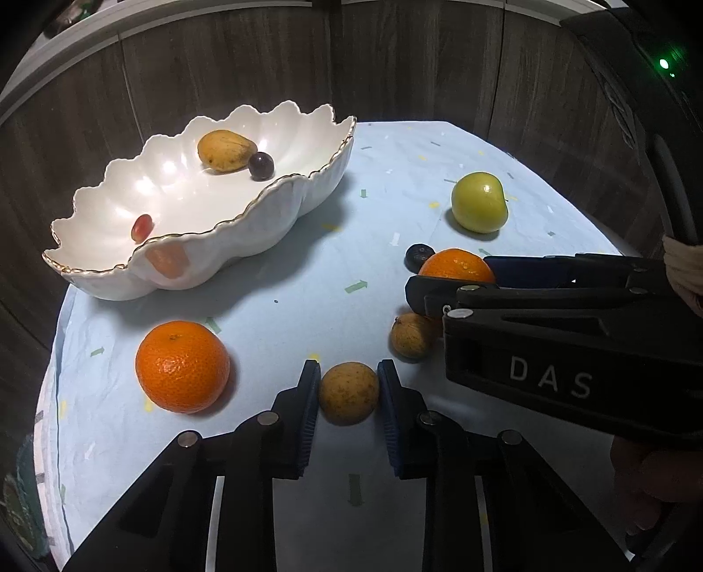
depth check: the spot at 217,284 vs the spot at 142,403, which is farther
The spot at 217,284 is the farther one.
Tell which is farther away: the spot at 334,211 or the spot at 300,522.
Looks like the spot at 334,211.
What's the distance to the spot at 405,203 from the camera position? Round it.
Maybe 22 centimeters.
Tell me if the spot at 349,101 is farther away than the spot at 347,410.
Yes
